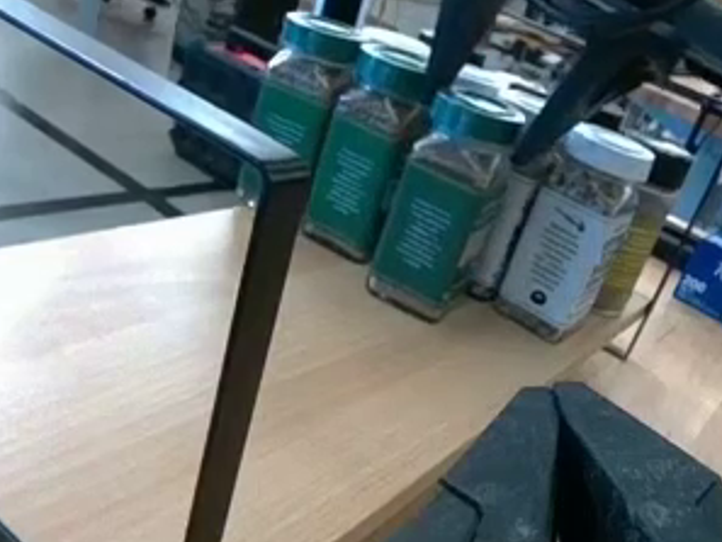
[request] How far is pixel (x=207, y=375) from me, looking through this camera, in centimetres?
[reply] roughly 31.7 centimetres
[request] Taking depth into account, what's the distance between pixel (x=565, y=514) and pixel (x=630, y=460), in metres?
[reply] roughly 0.014 metres
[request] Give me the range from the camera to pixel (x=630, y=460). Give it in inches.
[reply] roughly 2.9 inches
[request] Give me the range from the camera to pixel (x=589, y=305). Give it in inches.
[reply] roughly 16.7 inches
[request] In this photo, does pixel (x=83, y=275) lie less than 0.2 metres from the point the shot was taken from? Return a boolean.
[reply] false
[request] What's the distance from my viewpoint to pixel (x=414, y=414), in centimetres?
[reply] roughly 33.4 centimetres
